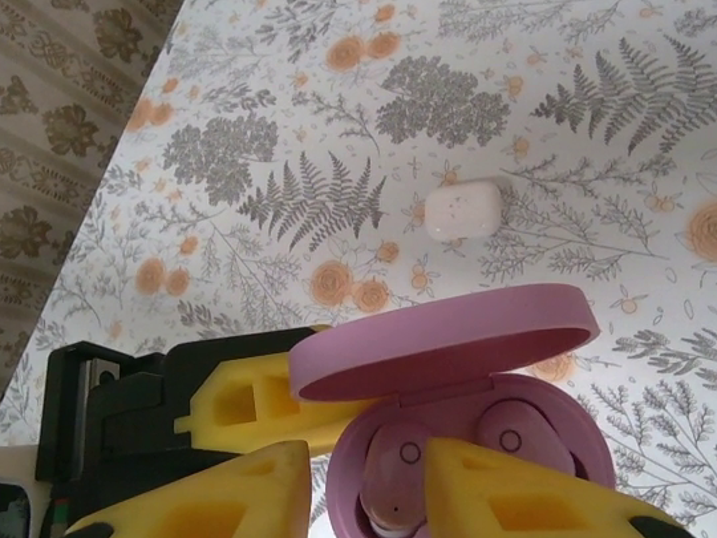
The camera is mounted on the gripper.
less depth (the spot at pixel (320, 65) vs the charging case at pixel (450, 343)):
The charging case at pixel (450, 343).
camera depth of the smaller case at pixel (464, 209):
40 centimetres.
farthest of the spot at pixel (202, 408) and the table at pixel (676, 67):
The table at pixel (676, 67).
